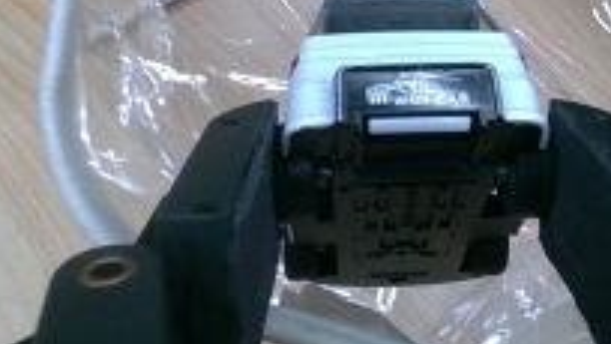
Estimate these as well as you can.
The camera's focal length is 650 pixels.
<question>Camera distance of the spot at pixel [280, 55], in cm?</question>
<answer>33.0 centimeters.</answer>
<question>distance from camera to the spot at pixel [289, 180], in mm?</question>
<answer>98 millimeters.</answer>
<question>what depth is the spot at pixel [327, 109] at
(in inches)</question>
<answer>3.8 inches.</answer>
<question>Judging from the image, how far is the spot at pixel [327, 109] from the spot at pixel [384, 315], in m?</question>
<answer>0.204 meters.</answer>
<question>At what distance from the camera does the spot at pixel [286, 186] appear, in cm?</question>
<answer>9.8 centimeters.</answer>
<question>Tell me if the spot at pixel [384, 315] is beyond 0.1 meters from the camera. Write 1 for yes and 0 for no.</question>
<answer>1</answer>
